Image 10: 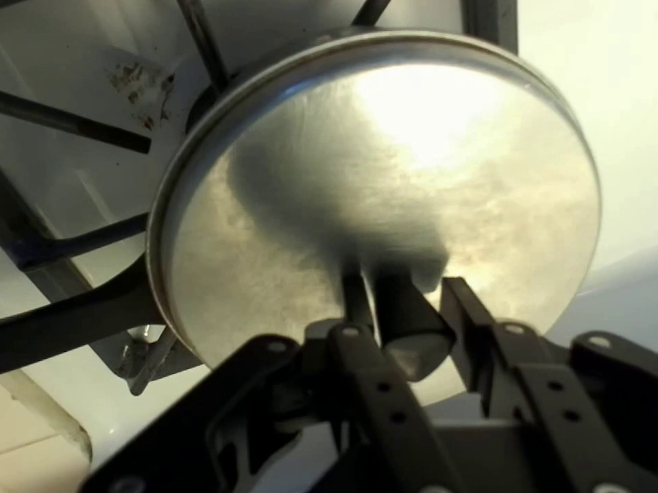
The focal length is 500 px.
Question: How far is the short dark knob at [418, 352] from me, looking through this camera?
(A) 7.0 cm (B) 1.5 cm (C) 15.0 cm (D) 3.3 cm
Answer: C

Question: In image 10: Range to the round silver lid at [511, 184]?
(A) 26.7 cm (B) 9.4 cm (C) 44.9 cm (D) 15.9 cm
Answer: D

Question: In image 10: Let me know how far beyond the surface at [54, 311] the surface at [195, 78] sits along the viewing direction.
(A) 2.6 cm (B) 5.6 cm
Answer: B

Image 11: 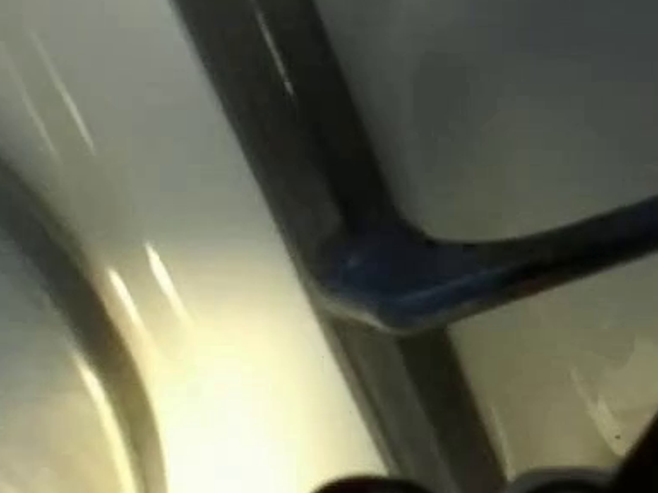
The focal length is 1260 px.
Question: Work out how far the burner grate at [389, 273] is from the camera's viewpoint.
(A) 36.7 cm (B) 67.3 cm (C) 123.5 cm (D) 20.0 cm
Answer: D

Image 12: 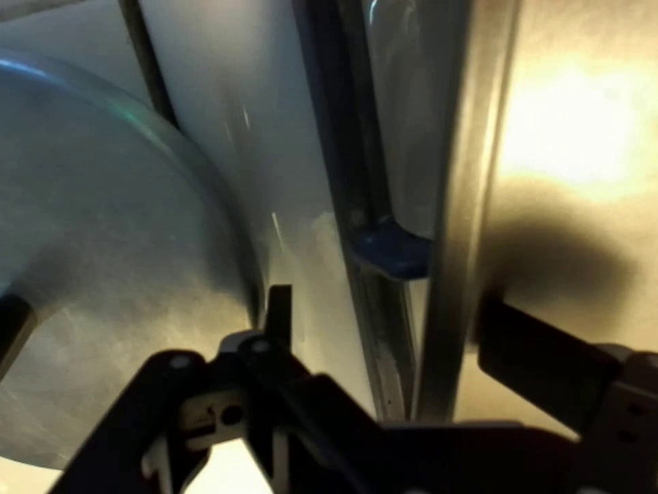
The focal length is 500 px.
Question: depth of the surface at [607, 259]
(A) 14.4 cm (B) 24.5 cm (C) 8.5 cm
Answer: A

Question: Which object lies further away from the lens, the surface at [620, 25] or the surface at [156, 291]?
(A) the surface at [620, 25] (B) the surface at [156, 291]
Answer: B

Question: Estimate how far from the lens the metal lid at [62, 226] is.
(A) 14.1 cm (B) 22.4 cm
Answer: A

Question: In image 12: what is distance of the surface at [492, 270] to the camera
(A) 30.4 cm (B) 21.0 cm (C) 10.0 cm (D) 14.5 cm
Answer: D

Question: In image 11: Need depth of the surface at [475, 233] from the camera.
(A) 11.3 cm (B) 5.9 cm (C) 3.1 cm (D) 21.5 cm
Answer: D

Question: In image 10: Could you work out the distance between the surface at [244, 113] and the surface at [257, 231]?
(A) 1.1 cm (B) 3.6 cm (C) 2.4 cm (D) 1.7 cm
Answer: B

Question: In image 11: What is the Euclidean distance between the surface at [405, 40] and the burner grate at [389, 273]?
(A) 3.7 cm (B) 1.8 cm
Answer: A

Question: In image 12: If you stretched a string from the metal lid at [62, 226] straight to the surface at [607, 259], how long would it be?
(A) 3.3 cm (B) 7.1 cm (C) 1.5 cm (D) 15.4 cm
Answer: D

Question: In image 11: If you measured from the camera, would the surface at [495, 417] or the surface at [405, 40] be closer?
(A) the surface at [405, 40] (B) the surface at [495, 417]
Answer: A

